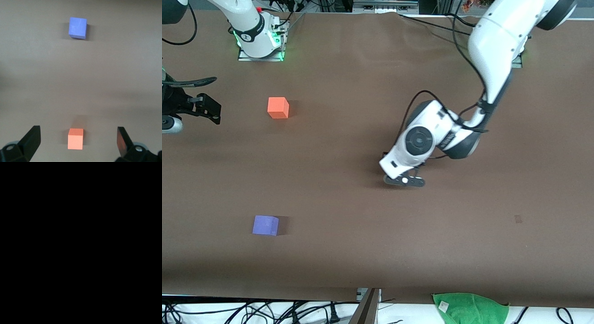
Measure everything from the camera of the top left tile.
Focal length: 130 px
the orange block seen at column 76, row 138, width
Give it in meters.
It's about 0.062 m across.

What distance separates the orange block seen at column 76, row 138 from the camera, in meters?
Approximately 0.533 m.

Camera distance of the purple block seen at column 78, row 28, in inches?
Looks like 18.2 in.

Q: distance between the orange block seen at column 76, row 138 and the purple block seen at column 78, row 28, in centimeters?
That's roughly 43.1 cm.

